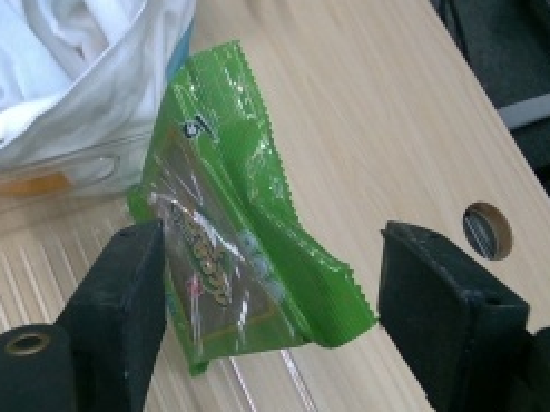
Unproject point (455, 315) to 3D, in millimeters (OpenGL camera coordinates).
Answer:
(28, -17, -77)

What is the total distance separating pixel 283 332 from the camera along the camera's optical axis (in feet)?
0.56

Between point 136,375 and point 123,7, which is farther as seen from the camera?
point 123,7

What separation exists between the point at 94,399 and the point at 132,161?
22.5 centimetres

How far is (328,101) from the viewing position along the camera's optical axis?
38.8cm

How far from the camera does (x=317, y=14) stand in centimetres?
41.6

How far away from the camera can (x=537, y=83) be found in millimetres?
1496

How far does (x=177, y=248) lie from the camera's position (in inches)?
8.76

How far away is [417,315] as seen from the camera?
0.09 meters

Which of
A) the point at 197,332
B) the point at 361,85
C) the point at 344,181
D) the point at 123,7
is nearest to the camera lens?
the point at 197,332

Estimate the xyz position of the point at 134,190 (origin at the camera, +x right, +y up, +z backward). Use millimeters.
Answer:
(-86, 10, -292)

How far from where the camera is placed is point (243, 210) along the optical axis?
17.1cm

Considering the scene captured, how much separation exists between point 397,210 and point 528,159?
3.811 feet

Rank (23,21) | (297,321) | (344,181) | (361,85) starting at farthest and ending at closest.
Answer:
(361,85) → (344,181) → (23,21) → (297,321)

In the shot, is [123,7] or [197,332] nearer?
[197,332]

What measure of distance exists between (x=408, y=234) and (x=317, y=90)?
30.7cm

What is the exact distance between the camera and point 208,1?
14.90 inches

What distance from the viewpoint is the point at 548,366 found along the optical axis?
0.213 ft

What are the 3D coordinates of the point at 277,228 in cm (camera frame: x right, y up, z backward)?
(0.0, -0.8, -16.5)

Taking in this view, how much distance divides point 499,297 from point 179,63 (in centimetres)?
24.1

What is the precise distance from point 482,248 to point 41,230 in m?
0.33

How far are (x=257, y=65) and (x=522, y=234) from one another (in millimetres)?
257

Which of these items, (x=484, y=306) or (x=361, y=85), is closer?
(x=484, y=306)
